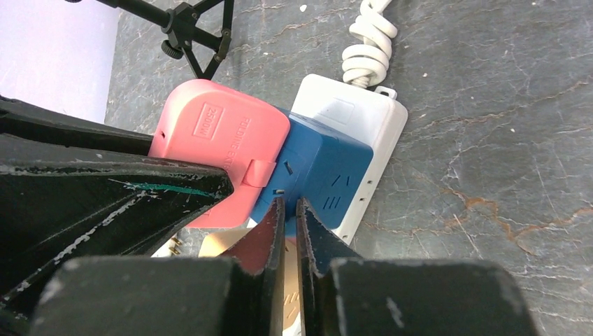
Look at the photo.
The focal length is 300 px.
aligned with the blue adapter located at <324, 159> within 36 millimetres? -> Yes.
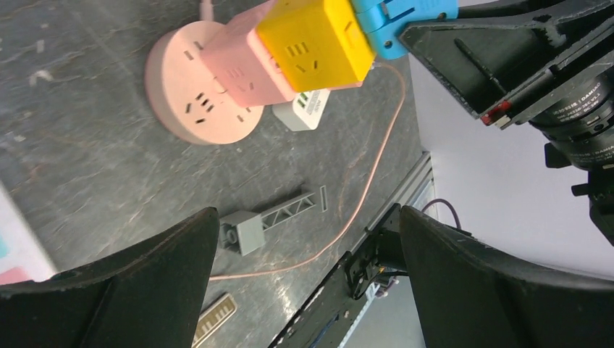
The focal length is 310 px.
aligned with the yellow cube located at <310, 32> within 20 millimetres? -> No.
